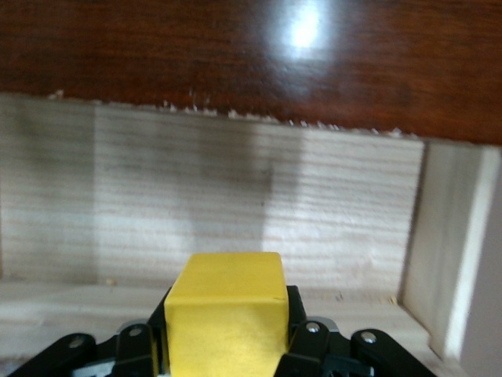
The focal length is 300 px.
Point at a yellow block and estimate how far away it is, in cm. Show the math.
Position in the image: (225, 305)
Endpoints: (165, 314), (288, 314)
Size in the image = 288 - 165 = 123 px
Physical size ~ 4.9 cm
Depth = focal length * physical size / size in the image = 300 * 4.9 / 123 = 12.0 cm
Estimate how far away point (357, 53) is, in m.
0.122
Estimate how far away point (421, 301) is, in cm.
20.8
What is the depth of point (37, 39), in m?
0.117
